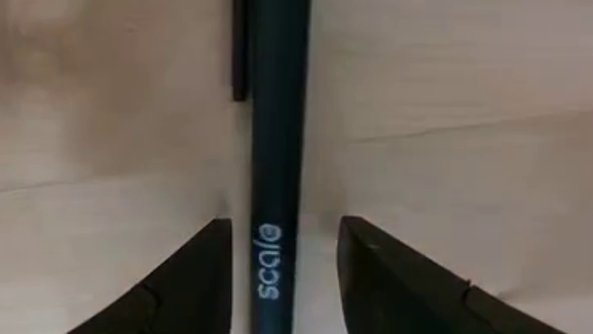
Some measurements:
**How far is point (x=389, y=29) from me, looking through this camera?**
10 centimeters

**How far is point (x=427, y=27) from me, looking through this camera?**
10 centimeters

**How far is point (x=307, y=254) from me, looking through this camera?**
12 centimeters

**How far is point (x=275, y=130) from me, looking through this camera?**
10 centimeters

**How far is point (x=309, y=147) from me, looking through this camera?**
11 centimeters

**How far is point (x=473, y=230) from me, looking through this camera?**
12 centimeters

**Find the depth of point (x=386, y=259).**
8 centimeters

